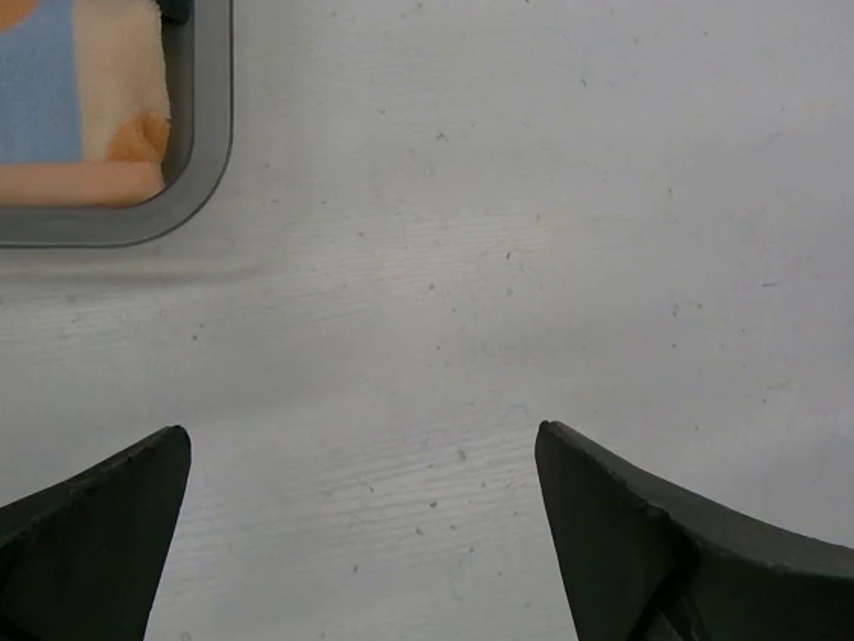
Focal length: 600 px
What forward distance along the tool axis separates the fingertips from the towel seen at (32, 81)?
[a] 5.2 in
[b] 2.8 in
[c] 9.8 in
a
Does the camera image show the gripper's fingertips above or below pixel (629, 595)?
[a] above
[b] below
a
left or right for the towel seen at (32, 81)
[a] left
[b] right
a
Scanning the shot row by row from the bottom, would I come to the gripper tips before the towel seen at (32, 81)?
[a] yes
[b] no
a
